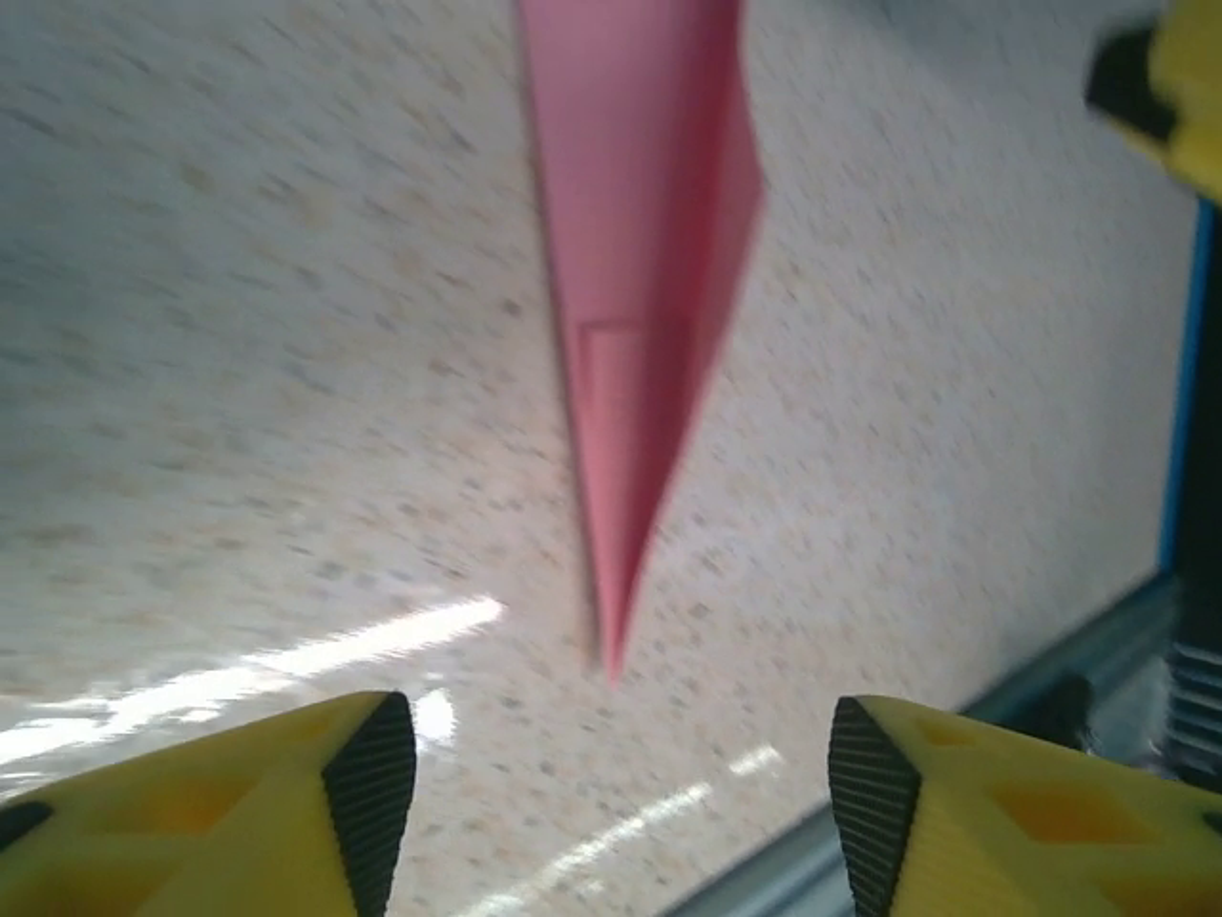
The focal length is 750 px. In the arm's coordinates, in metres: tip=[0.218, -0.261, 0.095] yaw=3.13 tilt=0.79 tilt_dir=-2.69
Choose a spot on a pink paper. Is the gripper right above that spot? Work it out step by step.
Pink paper: pixel (642, 125)
Where the gripper would land: (353, 573)
Error right in the picture ≈ 0.080 m
Error up in the picture ≈ 0.104 m
Picture right, in the arm's axes = (cos(yaw), sin(yaw)) = (cos(3.13), sin(3.13)) = (-1.000, 0.012)
Picture up, in the arm's axes = (-sin(yaw), cos(yaw)) = (-0.012, -1.000)
Move = error right × picture right + error up × picture up = 0.080 × (-1.000, 0.012) + 0.104 × (-0.012, -1.000) = (-0.081, -0.103) m
Goal = tip + move = (0.218, -0.261) + (-0.081, -0.103) = (0.137, -0.364) m
Distance to move = √((-0.081)² + (-0.103)²) = 0.131 m
Lined up (within 0.02 m)? 0.131 ≥ 0.02, so no
